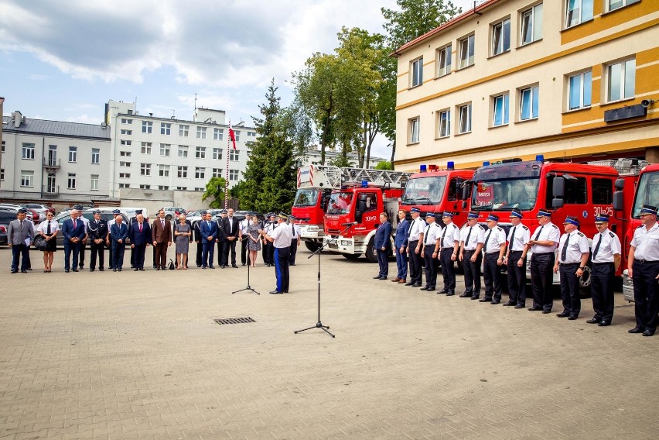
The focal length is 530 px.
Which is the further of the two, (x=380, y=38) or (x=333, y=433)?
(x=380, y=38)

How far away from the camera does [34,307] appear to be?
399 inches

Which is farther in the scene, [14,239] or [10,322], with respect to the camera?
[14,239]

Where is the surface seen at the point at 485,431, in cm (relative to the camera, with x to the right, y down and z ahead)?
(134, 181, 456)

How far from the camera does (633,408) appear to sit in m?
5.13

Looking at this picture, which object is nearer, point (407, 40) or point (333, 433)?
point (333, 433)

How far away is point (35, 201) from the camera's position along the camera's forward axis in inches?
2429

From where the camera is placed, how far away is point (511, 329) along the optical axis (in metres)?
8.77

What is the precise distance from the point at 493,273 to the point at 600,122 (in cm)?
937

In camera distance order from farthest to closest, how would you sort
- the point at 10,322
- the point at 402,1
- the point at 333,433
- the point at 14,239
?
the point at 402,1, the point at 14,239, the point at 10,322, the point at 333,433

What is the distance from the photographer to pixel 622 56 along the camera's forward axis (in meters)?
16.9

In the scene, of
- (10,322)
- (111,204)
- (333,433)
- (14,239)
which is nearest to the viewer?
(333,433)

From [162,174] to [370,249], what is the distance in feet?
201

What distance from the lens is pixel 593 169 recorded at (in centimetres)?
1235

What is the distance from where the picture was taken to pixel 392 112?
39.2 meters

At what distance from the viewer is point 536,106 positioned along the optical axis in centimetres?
2028

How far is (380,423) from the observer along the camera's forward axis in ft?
15.5

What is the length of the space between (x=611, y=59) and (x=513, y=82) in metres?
4.33

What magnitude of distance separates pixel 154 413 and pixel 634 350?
6.44m

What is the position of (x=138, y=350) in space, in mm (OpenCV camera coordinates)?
(-2547, 1741, 7082)

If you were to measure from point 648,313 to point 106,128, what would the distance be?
2930 inches

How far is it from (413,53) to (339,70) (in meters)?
9.26

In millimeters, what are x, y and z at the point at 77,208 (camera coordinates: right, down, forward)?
(-8762, -390, 18453)
